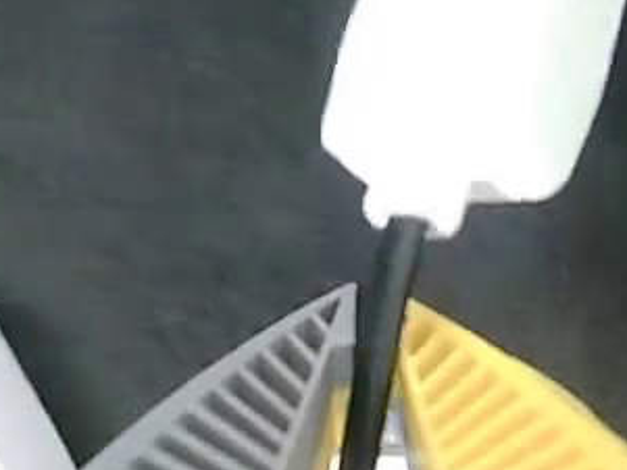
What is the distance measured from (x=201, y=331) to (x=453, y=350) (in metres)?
0.069

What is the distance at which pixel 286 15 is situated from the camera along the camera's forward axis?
15.3 centimetres

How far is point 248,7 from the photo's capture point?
155 mm

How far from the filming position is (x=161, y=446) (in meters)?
0.100

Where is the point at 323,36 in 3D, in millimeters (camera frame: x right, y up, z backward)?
(2, 32, -153)

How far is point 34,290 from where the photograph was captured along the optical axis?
17.9 cm

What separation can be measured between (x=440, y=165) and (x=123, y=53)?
0.075 metres

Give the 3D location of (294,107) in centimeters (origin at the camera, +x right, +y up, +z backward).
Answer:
(-0.3, 2.1, -15.7)

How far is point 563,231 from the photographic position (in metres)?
0.150

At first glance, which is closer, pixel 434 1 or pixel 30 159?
pixel 434 1

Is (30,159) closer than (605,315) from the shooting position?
No

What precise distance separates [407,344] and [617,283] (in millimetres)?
51

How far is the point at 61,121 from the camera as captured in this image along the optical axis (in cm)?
16.9

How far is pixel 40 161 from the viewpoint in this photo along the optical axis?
0.172 metres

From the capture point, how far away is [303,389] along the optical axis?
0.108 meters

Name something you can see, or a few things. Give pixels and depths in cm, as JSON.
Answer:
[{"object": "white outlet socket", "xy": [490, 17], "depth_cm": 10.7}]

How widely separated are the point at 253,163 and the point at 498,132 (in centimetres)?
6.5
